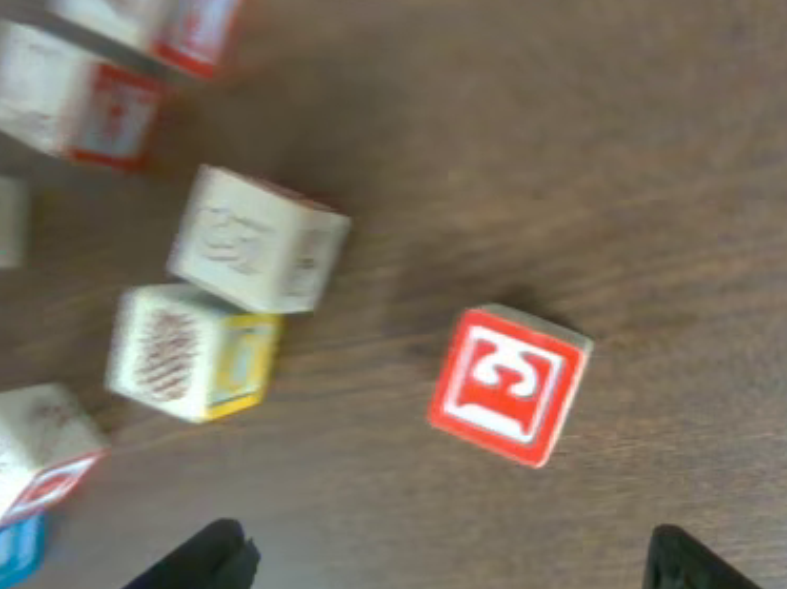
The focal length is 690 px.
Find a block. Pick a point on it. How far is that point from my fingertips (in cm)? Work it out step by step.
Where the fingertips would meet: at (440, 557), depth ≈ 9.5 cm
Block: at (516, 362), depth ≈ 16.0 cm
Forward = object depth − fingertip depth = 16.0 − 9.5 = 6.5 cm
Right of the fingertips ≈ 1.8 cm
Down from the fingertips ≈ -2.2 cm
Distance = √(forward² + right² + down²) = √(6.5² + 1.8² + (-2.2)²) = 7.1 cm
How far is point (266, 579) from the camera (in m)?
0.217
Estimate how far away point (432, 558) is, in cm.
20.1
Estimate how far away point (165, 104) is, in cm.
21.9
